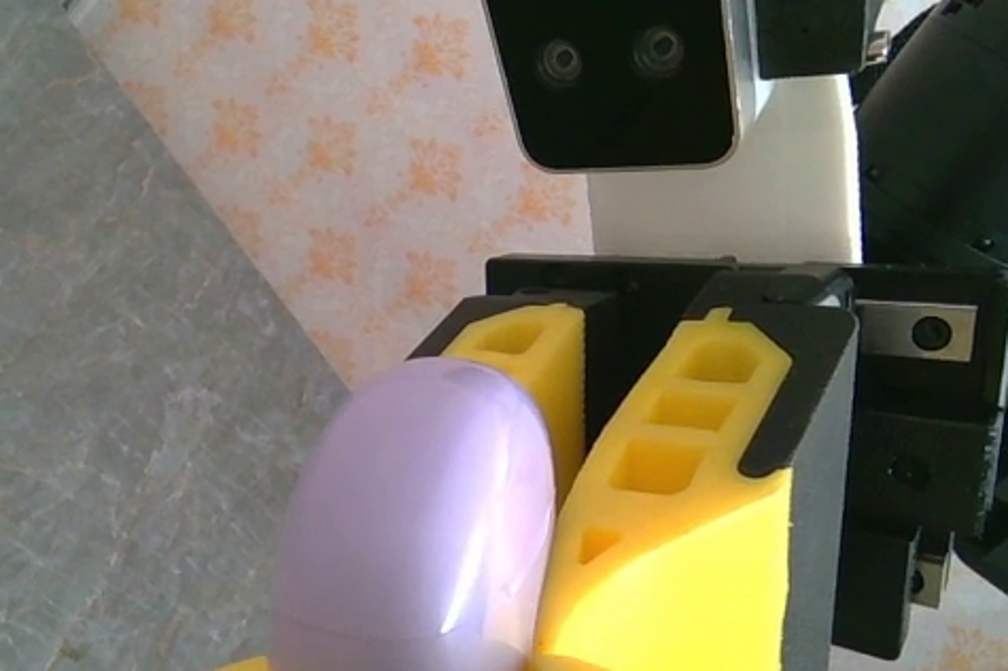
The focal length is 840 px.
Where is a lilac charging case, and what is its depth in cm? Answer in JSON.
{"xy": [412, 595], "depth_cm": 7.0}
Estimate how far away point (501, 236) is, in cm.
68.8
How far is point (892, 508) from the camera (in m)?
0.144
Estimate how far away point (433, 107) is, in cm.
67.4
